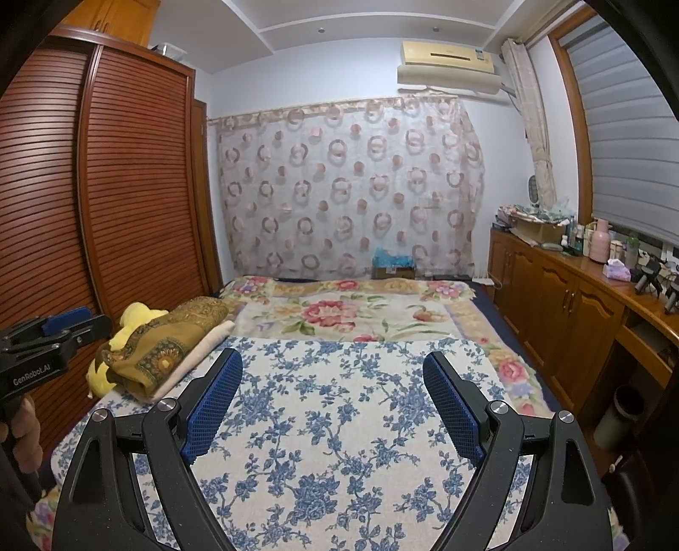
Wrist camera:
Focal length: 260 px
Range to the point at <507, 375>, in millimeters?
Around 674 mm.
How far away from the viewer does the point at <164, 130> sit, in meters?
It's about 0.94 m away.
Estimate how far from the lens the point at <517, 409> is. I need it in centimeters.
That's 53 cm.
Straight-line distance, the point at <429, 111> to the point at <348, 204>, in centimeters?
Estimated: 107 cm.
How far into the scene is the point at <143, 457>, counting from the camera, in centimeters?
Depth: 22 cm.
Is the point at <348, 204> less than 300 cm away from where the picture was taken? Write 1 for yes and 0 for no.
1
